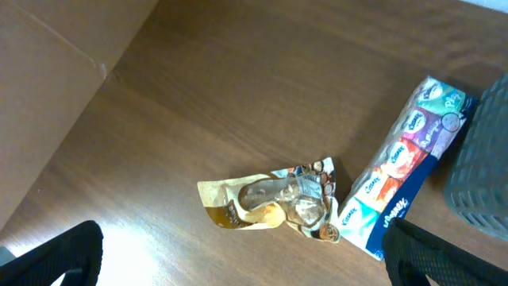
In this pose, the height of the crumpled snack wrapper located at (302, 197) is 0.062 metres.
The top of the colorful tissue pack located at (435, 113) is 0.065 metres above the tabletop.
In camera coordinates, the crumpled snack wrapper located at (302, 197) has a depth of 0.376 metres.
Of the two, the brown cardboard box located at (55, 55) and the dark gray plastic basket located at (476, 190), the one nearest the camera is the dark gray plastic basket.
